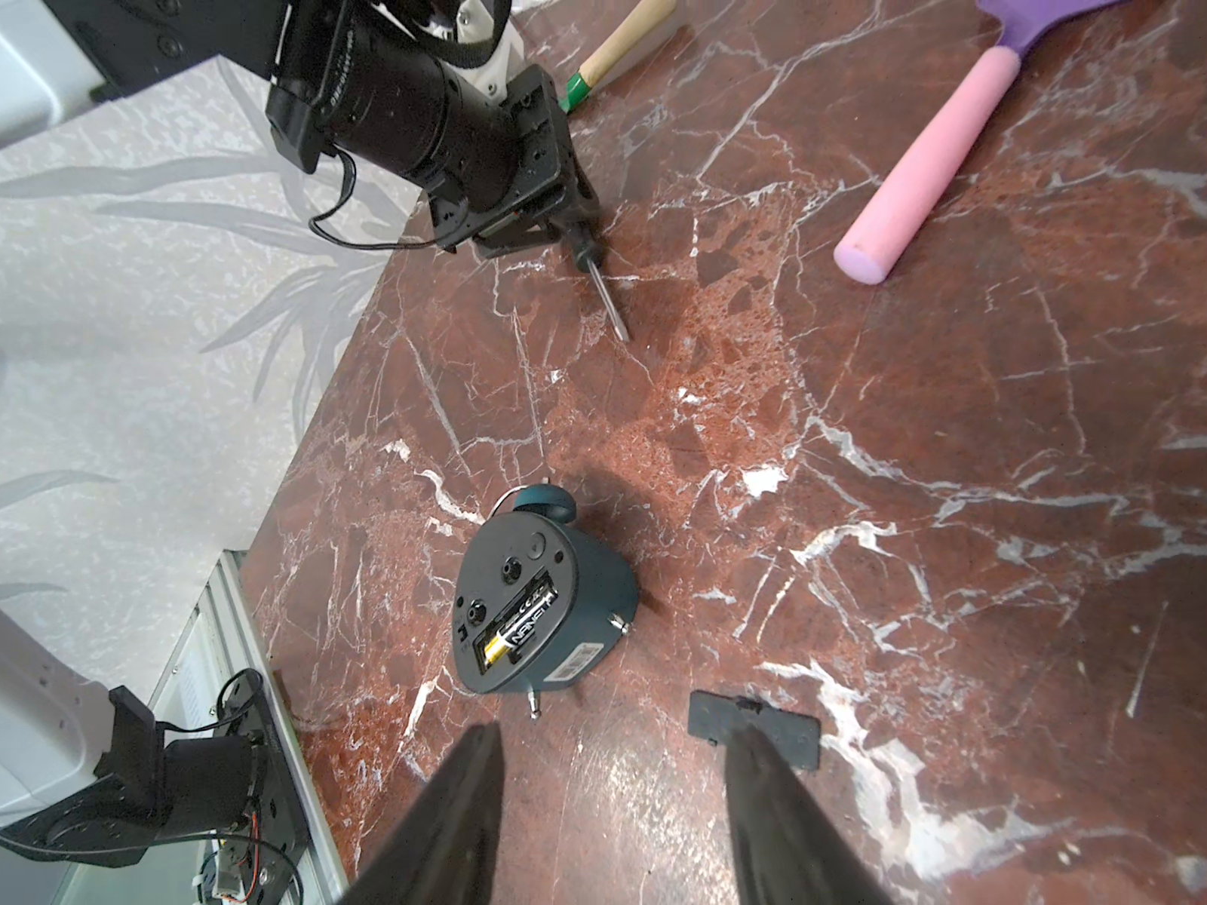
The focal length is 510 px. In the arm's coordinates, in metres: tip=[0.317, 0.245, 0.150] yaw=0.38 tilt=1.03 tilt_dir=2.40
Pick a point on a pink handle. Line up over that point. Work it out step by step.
Pink handle: at (885, 228)
Spot straight below the gripper: (826, 722)
Error right in the picture ≈ 0.061 m
Error up in the picture ≈ 0.185 m
Picture right, in the arm's axes = (cos(yaw), sin(yaw)) = (cos(0.38), sin(0.38)) = (0.929, 0.371)
Picture up, in the arm's axes = (-sin(yaw), cos(yaw)) = (-0.371, 0.929)
Move = error right × picture right + error up × picture up = 0.061 × (0.929, 0.371) + 0.185 × (-0.371, 0.929) = (-0.012, 0.194) m
Target = tip + move = (0.317, 0.245) + (-0.012, 0.194) = (0.305, 0.439) m
Length of the move = √((-0.012)² + 0.194²) = 0.194 m
Already lined up (within 0.02 m)? 0.194 ≥ 0.02, so no
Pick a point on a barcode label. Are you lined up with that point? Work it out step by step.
Barcode label: at (588, 648)
Spot straight below the gripper: (826, 722)
Error right in the picture ≈ -0.104 m
Error up in the picture ≈ 0.029 m
Picture right, in the arm's axes = (cos(yaw), sin(yaw)) = (cos(0.38), sin(0.38)) = (0.929, 0.371)
Picture up, in the arm's axes = (-sin(yaw), cos(yaw)) = (-0.371, 0.929)
Move = error right × picture right + error up × picture up = -0.104 × (0.929, 0.371) + 0.029 × (-0.371, 0.929) = (-0.107, -0.012) m
Target = tip + move = (0.317, 0.245) + (-0.107, -0.012) = (0.210, 0.233) m
Length of the move = √((-0.107)² + (-0.012)²) = 0.108 m
Lined up (within 0.02 m)? 0.108 ≥ 0.02, so no
